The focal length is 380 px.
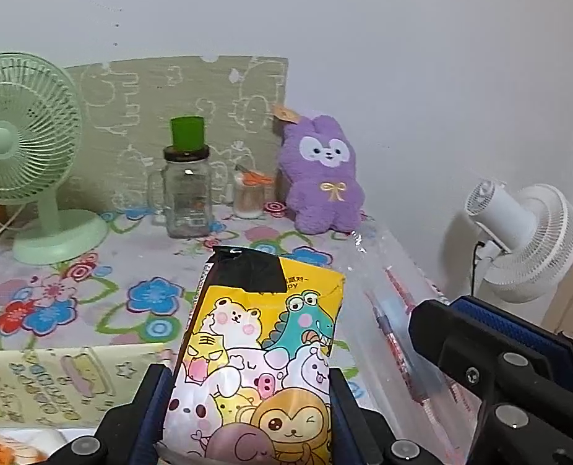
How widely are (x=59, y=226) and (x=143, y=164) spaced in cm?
19.4

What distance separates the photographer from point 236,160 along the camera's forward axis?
0.708 m

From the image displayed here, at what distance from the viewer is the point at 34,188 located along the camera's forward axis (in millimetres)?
433

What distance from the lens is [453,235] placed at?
3.047ft

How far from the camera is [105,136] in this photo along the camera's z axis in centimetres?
61.9

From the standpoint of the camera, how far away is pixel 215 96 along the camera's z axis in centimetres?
64.5

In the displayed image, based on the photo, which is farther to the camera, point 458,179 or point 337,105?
point 458,179

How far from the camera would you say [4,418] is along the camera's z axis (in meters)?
0.224

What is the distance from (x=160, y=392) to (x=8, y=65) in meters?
0.463

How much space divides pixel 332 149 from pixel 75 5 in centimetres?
52.2

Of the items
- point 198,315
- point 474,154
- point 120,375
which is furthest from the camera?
point 474,154

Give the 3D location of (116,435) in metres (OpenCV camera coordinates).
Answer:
(-0.039, 0.047, 0.073)

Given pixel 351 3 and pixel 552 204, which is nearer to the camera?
pixel 351 3

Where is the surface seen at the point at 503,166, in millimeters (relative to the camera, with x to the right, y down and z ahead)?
(571, -185, 875)

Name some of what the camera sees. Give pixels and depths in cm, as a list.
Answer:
- floral table [89, 301]: 42.7 cm
- green fan [15, 153]: 38.1 cm
- yellow tissue pack [258, 363]: 10.3 cm
- purple plush bunny [320, 180]: 62.8 cm
- small cup [252, 193]: 65.2 cm

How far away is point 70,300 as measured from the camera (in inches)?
16.77

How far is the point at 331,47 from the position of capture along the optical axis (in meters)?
0.655

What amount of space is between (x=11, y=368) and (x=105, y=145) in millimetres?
506
